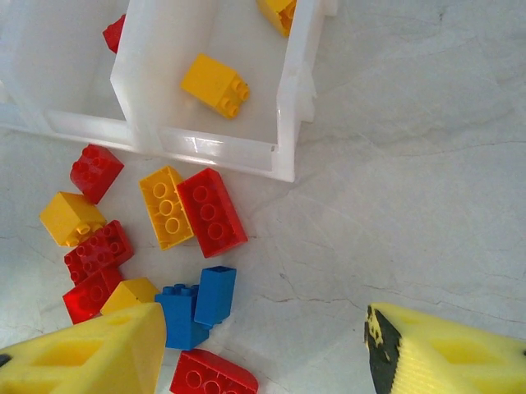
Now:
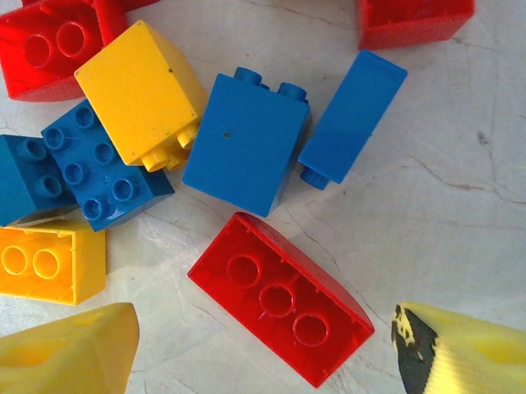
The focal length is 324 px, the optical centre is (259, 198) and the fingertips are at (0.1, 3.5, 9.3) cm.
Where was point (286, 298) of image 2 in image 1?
[216, 387]
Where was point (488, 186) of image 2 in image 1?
[294, 296]
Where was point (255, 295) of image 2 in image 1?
[202, 389]
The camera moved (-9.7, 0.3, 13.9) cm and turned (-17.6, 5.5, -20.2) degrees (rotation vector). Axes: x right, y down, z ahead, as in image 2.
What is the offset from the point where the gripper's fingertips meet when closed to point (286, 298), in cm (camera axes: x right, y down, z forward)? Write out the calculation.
In image 1: (216, 387)
Lens distortion: small
With the camera's turn undone = (216, 387) rotated by (17.6, -5.5, 20.2) degrees = (149, 247)
Shift in x = 149 - 286 = -137 px
Pixels from centre = 149 - 259 = -110 px
Depth = (focal length * move right - pixels from centre * move ahead) / shift = (324 * (-9.7) - (-110) * 13.9) / (-137) = (-3142.8 - (-1529)) / (-137) = -1613.8 / (-137) = 11.8 cm
Right of the camera = (x - centre x) * depth / focal length = (286 - 259) * 11.8 / 324 = 1.0 cm
Down from the camera = (y - centre y) * depth / focal length = (298 - 198) * 11.8 / 324 = 3.6 cm
Offset = (right, down, depth) - fingertips = (1.0, 3.6, 11.8) - (0.1, 3.5, 9.3) = (0.9, 0.1, 2.5) cm
Between the fingers? no
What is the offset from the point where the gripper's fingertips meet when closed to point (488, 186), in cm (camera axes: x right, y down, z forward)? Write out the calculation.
In image 1: (294, 296)
Lens distortion: small
With the camera's turn undone = (294, 296) rotated by (17.6, -5.5, 20.2) degrees = (245, 196)
Shift in x = 245 - 488 = -243 px
Pixels from centre = 245 - 259 = -14 px
Depth = (focal length * move right - pixels from centre * move ahead) / shift = (324 * (-9.7) - (-14) * 13.9) / (-243) = (-3142.8 - (-194.6)) / (-243) = -2948.2 / (-243) = 12.1 cm
Right of the camera ~ 8.7 cm
Down from the camera ~ -0.4 cm
Offset = (right, down, depth) - fingertips = (8.7, -0.4, 12.1) - (0.1, 3.5, 9.3) = (8.6, -3.9, 2.8) cm
Between the fingers? no
